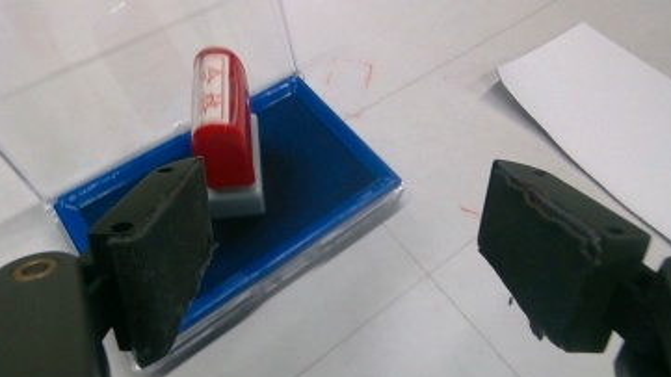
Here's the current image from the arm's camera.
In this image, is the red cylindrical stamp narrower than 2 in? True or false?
True.
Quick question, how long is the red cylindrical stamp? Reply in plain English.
2 in, roughly.
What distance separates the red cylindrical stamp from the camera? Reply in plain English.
The depth is 5 in.
